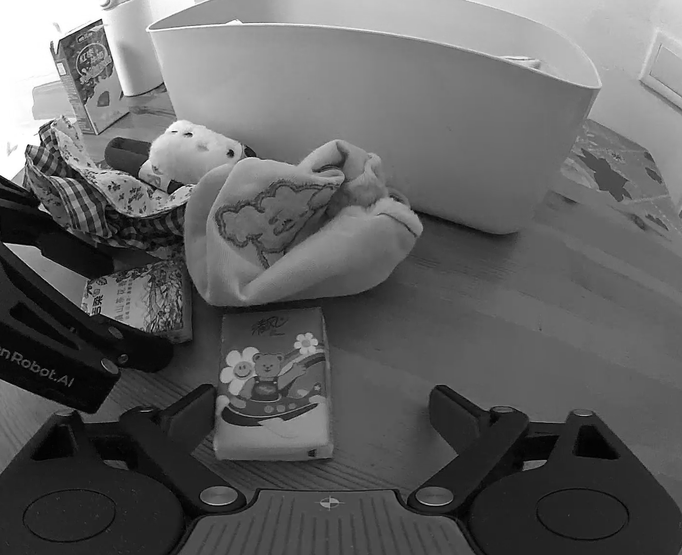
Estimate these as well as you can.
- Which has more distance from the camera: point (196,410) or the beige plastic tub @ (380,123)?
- The beige plastic tub @ (380,123)
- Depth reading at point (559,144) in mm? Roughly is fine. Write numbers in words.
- One hundred forty-three millimetres
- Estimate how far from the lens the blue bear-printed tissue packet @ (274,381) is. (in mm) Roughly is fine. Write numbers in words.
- One hundred twenty-five millimetres
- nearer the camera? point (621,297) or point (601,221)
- Point (621,297)
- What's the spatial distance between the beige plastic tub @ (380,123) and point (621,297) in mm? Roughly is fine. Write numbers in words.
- One hundred eighty-nine millimetres
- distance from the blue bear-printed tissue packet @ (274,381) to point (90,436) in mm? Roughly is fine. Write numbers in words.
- Sixty-nine millimetres
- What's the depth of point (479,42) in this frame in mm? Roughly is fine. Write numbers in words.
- Two hundred fifty-nine millimetres
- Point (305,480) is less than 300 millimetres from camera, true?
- Yes
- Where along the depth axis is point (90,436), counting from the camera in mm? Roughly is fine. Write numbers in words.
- Sixty-seven millimetres
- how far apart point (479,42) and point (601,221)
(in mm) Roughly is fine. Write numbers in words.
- One hundred eighty-two millimetres
